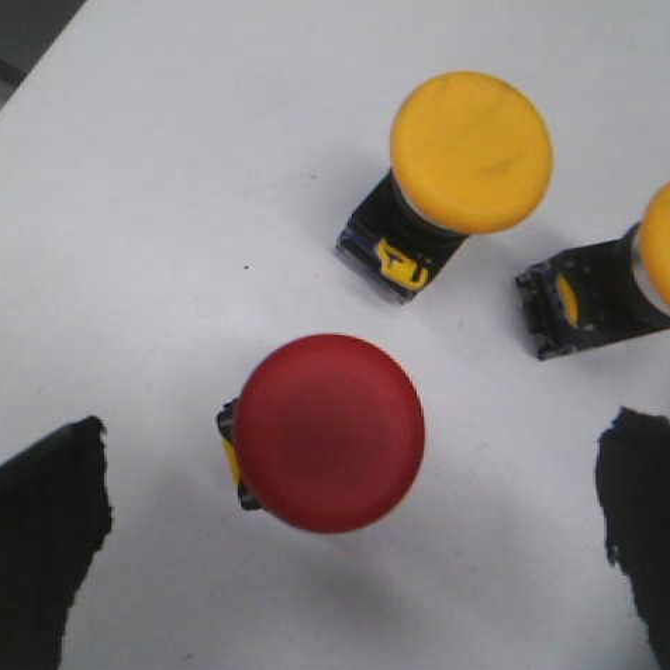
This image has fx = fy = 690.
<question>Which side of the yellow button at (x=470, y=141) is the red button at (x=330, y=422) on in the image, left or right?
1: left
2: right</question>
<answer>1</answer>
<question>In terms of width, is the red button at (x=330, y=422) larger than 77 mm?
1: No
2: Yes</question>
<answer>1</answer>
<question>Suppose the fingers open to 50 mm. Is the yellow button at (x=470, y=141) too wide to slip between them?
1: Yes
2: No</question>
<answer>2</answer>
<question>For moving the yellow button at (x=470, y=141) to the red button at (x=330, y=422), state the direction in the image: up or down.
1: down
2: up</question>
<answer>1</answer>
